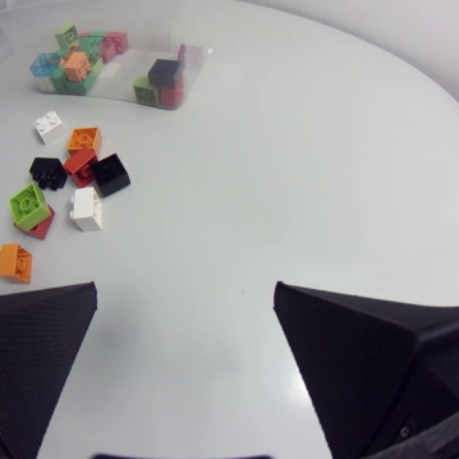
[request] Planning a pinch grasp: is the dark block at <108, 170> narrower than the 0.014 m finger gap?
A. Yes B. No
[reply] B.
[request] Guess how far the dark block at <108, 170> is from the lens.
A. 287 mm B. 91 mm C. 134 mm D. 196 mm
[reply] A.
